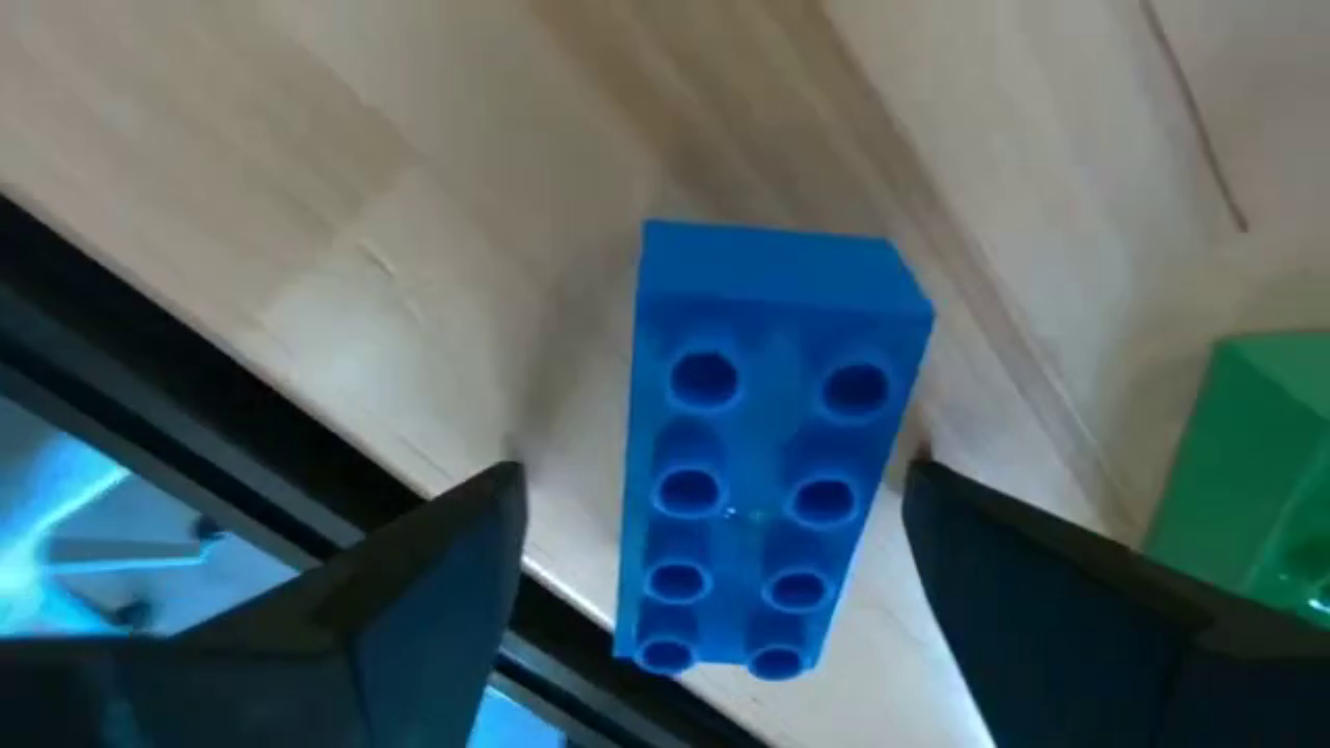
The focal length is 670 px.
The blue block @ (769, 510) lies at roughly 8.8 cm from the camera.
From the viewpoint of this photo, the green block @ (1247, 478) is 9.3 cm away.
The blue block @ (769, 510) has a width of 3.2 cm.
